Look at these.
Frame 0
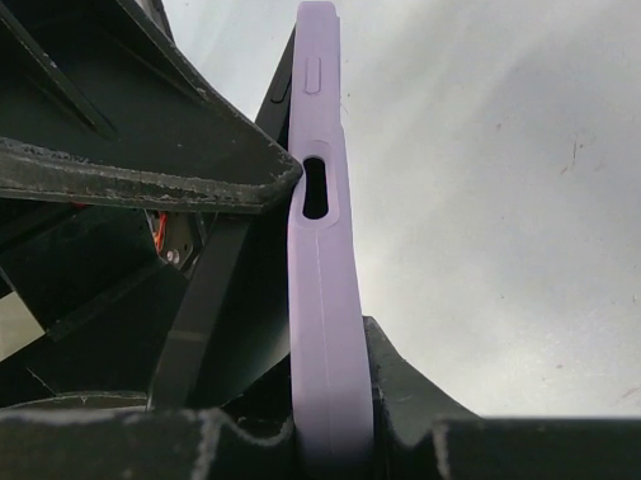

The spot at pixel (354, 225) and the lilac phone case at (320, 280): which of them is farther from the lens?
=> the spot at pixel (354, 225)
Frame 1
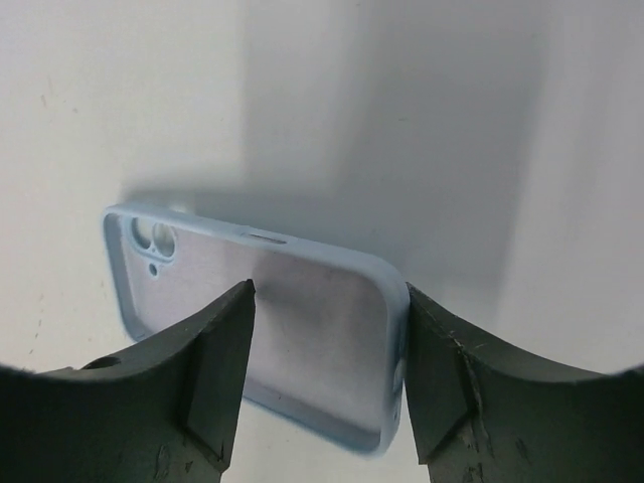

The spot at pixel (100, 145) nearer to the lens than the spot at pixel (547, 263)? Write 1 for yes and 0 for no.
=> 0
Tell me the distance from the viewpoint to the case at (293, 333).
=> around 16.3 cm
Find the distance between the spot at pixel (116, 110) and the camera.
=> around 17.7 cm
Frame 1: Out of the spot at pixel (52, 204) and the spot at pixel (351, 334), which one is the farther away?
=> the spot at pixel (52, 204)
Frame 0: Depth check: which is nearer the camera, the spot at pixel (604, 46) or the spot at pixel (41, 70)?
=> the spot at pixel (41, 70)
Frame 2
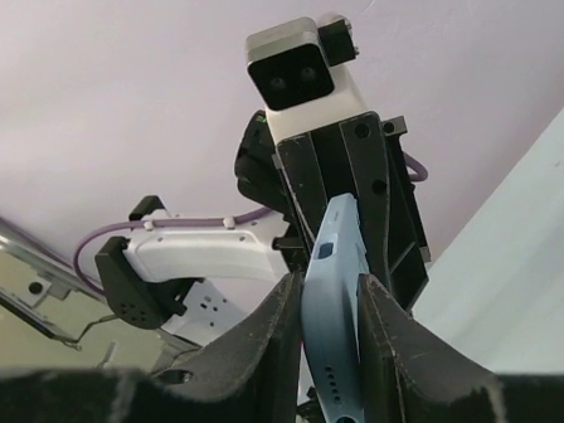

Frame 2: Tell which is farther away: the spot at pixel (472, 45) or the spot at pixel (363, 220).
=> the spot at pixel (472, 45)
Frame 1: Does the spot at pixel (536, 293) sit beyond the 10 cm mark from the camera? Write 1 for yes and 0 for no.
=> 1
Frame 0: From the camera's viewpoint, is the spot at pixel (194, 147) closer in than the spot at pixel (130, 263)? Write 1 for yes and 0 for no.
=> 1
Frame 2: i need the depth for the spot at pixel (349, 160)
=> around 26.0 cm
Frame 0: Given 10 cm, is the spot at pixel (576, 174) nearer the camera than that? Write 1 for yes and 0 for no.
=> 0
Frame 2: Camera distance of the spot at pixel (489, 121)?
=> around 78.0 cm
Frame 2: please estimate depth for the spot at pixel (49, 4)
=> around 79.8 cm
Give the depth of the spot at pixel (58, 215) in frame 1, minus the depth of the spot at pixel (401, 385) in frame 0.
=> 11.7 cm
